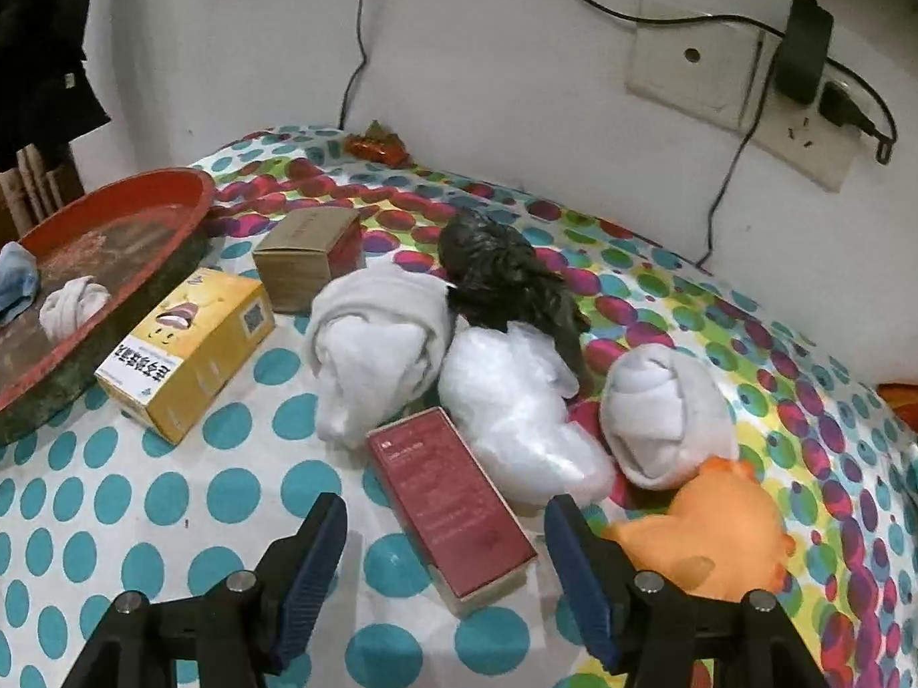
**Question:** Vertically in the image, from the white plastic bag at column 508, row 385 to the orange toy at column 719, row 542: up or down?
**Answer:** down

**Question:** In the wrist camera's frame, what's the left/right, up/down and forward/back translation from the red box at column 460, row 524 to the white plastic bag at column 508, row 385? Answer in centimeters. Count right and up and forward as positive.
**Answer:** +1.7, +4.1, +2.1

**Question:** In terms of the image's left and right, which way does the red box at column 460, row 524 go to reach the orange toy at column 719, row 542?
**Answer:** right

